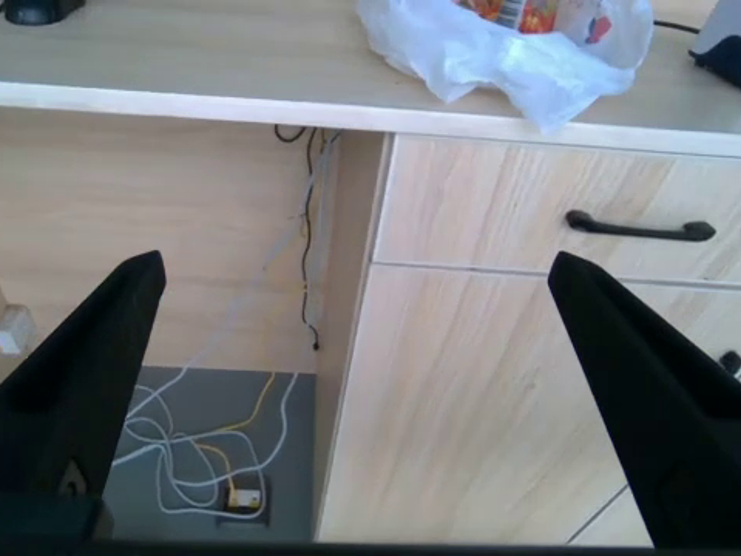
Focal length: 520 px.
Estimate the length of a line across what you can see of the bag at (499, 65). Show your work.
Actual span ≈ 19.7 cm
Opposite edges: (392, 65), (638, 65)
Apparent span = 638 - 392 = 246 px
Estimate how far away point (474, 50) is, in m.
0.366
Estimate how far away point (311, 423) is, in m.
1.281
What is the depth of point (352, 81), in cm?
42.3
